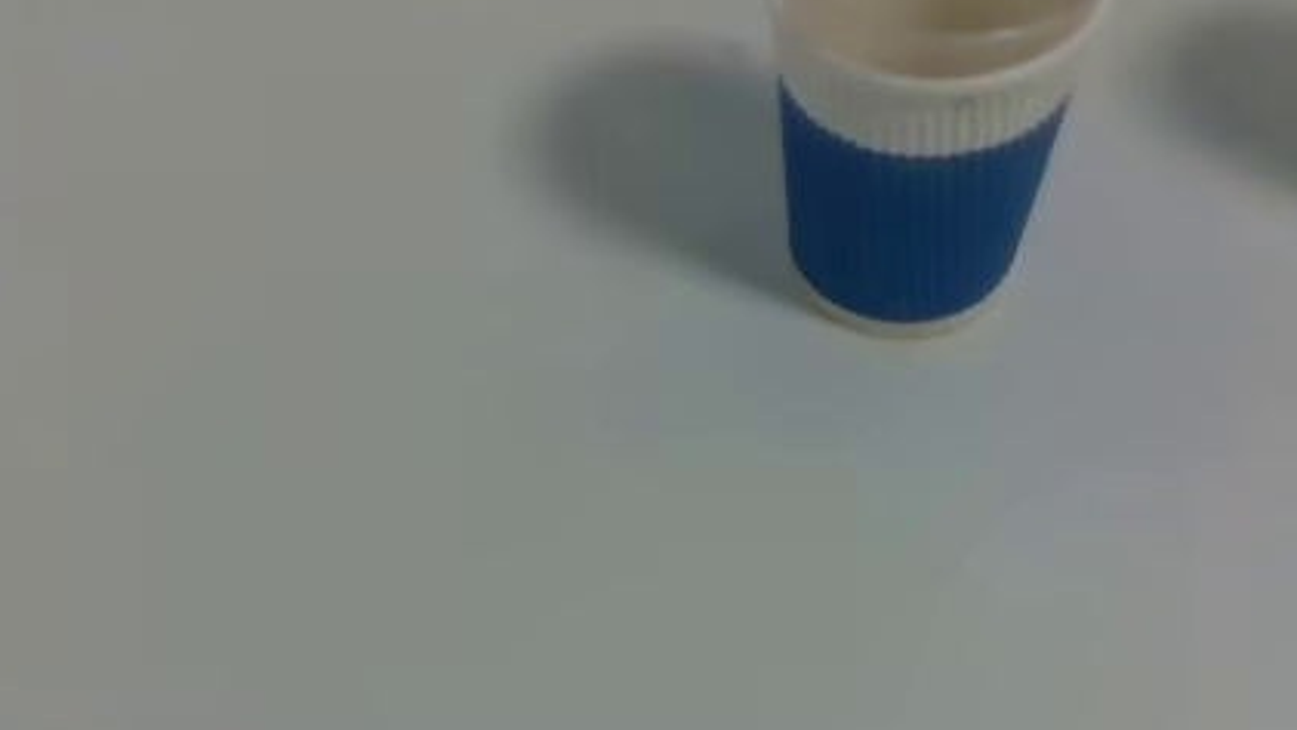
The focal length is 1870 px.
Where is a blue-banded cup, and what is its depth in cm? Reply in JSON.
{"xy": [938, 109], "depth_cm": 41.5}
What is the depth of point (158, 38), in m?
0.574
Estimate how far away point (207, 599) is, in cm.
43.5
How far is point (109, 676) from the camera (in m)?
0.422
